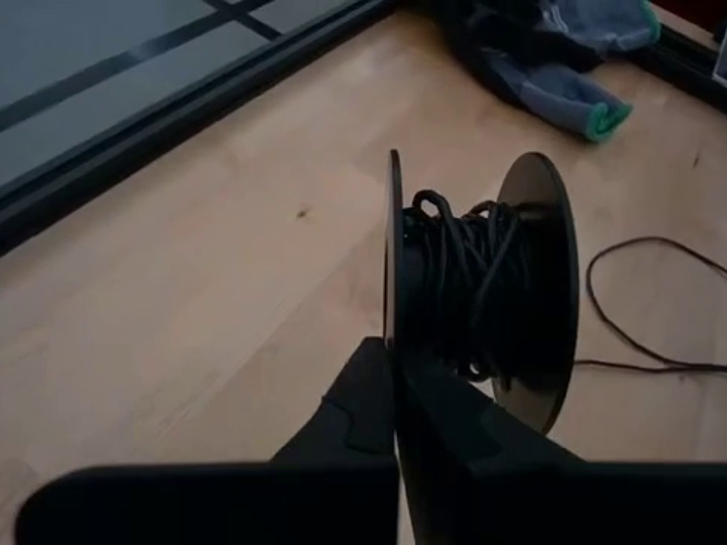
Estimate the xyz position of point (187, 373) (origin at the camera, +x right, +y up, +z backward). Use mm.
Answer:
(-82, -47, -225)

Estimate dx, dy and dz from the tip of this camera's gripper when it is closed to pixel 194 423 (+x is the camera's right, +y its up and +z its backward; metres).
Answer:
(-0.082, -0.047, -0.104)

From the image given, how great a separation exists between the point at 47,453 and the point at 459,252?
18.7 cm

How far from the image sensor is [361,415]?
0.070 metres

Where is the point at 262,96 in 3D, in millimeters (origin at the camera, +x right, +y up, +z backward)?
(-73, 127, -351)

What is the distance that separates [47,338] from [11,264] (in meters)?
0.047

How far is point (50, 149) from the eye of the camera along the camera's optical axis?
1.247 metres

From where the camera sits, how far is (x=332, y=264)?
11.05 inches

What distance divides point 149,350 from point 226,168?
0.420 feet

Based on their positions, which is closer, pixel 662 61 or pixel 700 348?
pixel 700 348

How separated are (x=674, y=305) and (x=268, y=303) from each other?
267 mm

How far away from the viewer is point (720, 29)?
0.582 meters

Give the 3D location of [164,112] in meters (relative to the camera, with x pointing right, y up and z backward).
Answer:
(-0.122, 0.097, -0.295)

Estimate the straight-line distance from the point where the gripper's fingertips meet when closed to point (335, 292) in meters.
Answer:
0.162

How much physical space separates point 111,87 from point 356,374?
1.633m

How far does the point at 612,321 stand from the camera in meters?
0.308

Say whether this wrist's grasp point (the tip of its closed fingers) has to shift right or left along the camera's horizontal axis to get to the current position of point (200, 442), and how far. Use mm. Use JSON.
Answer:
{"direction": "left", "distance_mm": 78}

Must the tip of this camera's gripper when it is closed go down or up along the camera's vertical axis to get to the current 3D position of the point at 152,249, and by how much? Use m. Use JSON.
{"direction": "up", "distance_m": 0.032}

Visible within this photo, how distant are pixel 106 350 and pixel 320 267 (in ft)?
0.381

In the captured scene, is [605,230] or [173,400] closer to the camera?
[173,400]

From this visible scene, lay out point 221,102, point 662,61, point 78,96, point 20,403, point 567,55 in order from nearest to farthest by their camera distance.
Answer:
point 20,403
point 221,102
point 567,55
point 662,61
point 78,96

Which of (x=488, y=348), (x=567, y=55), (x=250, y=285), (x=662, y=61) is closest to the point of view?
(x=488, y=348)

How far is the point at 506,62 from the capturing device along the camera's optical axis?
42.0 cm

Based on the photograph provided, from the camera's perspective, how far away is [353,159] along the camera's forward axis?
33.5cm

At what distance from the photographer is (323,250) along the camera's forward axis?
285mm

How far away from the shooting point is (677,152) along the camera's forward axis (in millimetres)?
439

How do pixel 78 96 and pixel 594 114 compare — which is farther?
pixel 78 96
